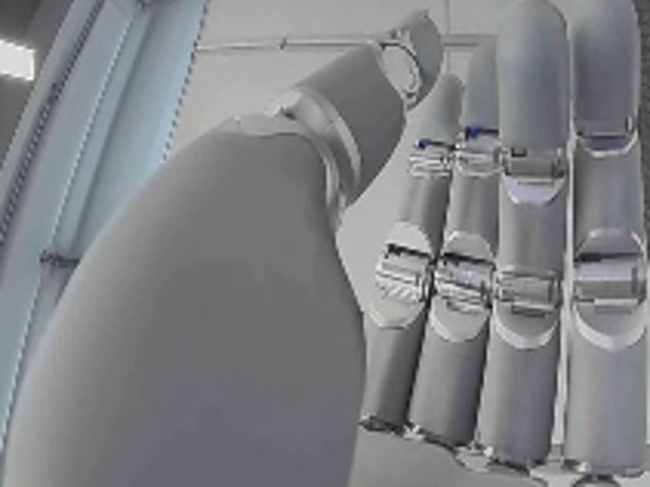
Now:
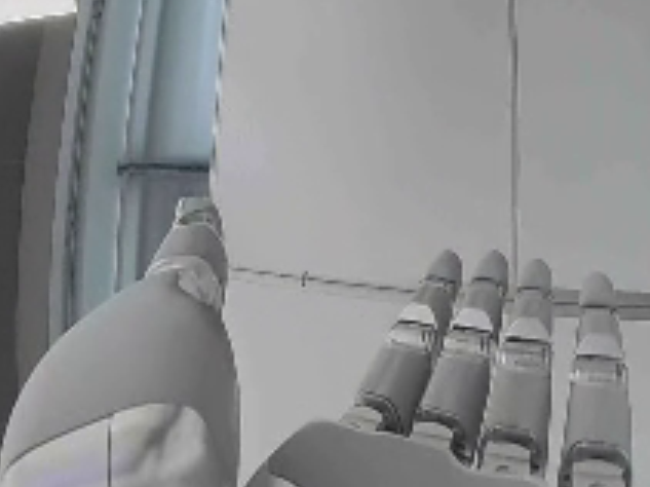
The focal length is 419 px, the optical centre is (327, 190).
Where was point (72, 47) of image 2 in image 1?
[19, 122]
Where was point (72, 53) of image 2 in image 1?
[18, 128]
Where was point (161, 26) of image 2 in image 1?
[112, 129]
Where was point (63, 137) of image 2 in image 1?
out of view
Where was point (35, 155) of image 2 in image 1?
out of view
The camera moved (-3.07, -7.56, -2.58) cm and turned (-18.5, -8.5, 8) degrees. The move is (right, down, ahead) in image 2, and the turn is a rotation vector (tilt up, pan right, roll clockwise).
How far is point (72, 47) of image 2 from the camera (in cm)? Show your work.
Match in image 1: (19, 122)
Lens distortion: too large to triangulate
Depth by eye ≈ 156.3 cm
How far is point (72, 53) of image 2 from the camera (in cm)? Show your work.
Match in image 1: (18, 128)
Lens distortion: too large to triangulate
Depth by eye ≈ 156.1 cm
